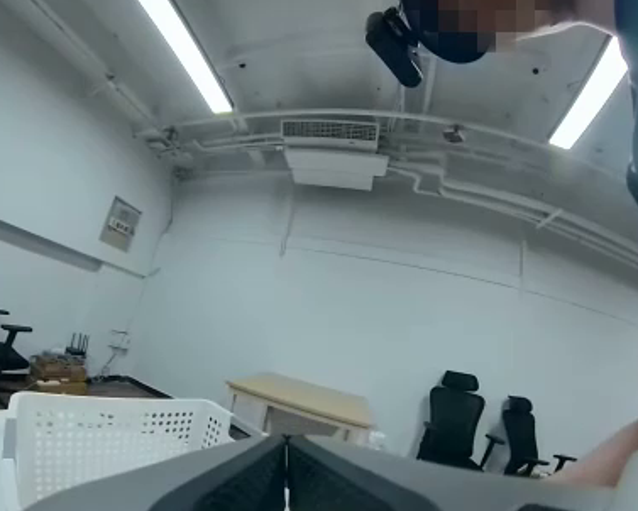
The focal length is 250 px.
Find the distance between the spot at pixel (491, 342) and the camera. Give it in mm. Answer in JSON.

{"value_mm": 2275}

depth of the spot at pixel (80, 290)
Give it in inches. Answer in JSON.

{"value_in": 80}

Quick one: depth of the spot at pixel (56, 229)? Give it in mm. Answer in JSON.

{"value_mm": 1747}

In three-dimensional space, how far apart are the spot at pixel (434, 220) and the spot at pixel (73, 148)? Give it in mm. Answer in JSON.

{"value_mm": 3784}

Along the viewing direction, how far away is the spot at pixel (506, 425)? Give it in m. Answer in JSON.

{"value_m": 1.80}

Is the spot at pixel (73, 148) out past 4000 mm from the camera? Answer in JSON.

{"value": false}

